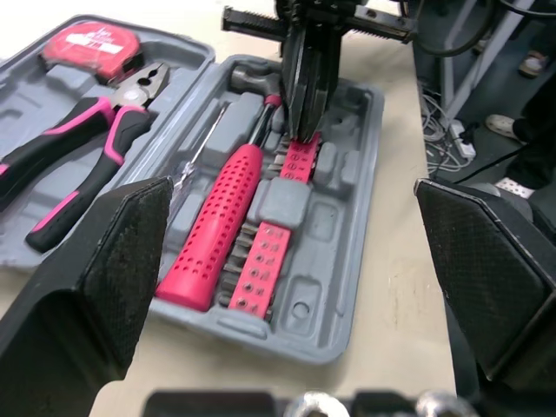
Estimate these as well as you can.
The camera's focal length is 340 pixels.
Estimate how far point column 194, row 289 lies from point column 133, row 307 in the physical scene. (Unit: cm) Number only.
8

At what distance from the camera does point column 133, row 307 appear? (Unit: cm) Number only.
7

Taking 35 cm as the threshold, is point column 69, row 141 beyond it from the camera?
No

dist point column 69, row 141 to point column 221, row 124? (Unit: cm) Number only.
9

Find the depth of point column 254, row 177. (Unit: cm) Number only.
20

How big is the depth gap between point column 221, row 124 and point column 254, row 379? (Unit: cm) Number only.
8

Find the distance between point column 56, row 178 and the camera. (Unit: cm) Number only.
20

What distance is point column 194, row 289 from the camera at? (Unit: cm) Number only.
15

